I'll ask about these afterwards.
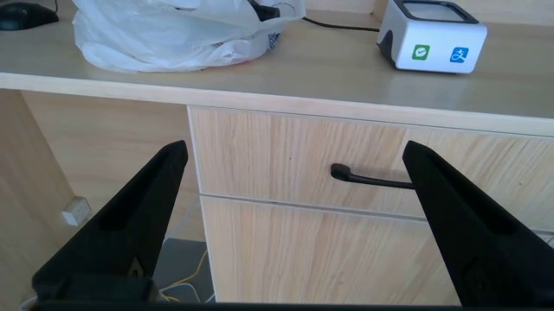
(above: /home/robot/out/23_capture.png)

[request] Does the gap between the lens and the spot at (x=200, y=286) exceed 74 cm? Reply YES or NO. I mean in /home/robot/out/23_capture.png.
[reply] YES
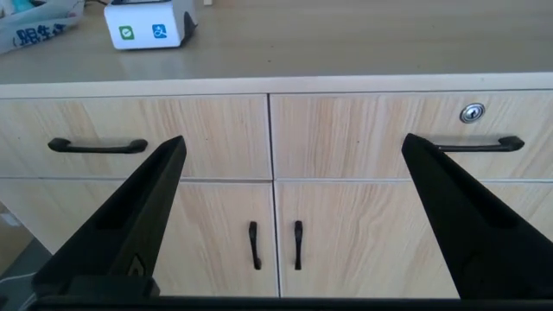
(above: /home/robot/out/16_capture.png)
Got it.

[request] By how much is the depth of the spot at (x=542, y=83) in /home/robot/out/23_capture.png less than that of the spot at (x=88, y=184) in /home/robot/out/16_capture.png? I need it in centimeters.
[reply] 8.5 cm
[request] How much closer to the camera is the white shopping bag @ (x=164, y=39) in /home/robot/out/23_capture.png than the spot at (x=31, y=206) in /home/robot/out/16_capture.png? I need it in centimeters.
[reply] 16.5 cm
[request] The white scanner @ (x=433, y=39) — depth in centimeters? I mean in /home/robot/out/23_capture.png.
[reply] 32.0 cm
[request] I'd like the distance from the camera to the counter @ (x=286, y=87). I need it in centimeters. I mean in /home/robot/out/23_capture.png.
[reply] 29.1 cm
